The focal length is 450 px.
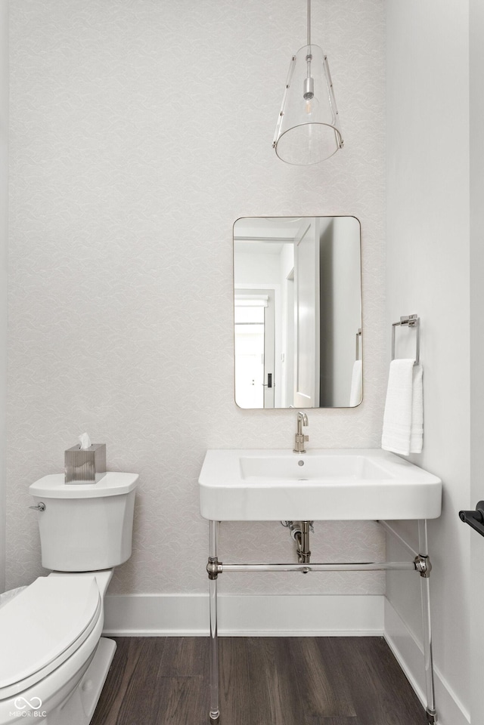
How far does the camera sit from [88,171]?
1885mm

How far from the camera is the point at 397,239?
175 centimetres

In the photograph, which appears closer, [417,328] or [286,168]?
[417,328]

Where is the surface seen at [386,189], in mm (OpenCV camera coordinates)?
(602, -725, 1888)

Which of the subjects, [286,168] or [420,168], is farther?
[286,168]

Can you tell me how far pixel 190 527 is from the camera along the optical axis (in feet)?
6.18

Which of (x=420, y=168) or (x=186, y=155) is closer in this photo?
(x=420, y=168)

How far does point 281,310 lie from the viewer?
1875 millimetres

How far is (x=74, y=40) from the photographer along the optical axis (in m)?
1.88

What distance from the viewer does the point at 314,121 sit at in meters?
1.46

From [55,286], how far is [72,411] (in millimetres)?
529

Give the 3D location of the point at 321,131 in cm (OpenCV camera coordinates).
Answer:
(28, -82, 159)

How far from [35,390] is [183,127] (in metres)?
1.26

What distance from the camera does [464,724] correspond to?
47.8 inches

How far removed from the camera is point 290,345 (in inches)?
74.0

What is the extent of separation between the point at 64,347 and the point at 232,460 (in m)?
0.85

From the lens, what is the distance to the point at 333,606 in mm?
1863

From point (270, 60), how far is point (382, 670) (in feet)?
7.93

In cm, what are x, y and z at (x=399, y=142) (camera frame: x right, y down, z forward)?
(60, -84, 171)

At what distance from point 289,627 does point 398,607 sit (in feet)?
1.47

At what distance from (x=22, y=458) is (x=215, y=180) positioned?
4.65ft
